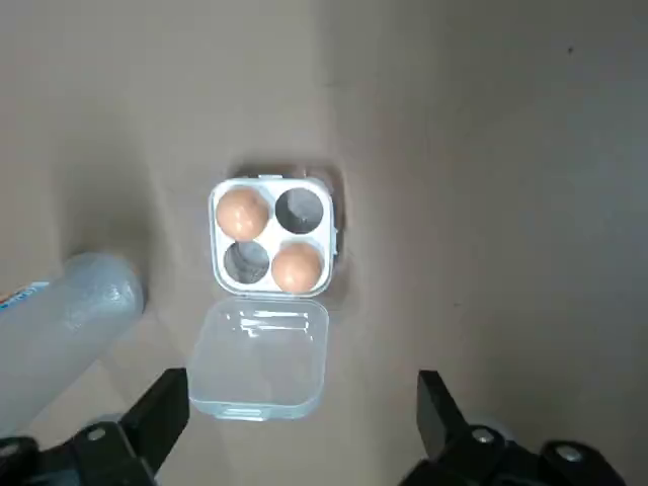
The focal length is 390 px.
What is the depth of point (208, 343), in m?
0.31
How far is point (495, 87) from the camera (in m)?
0.32
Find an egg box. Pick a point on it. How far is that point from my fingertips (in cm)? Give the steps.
Where the fingertips would meet: pixel (304, 376), depth ≈ 15.6 cm
Egg box: pixel (300, 203), depth ≈ 33.7 cm
Forward = object depth − fingertip depth = 33.7 − 15.6 = 18.1 cm
Right of the fingertips ≈ -1.4 cm
Down from the fingertips ≈ -9.0 cm
Total distance = √(forward² + right² + down²) = √(18.1² + (-1.4)² + (-9.0)²) = 20.3 cm
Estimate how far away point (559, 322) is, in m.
0.37
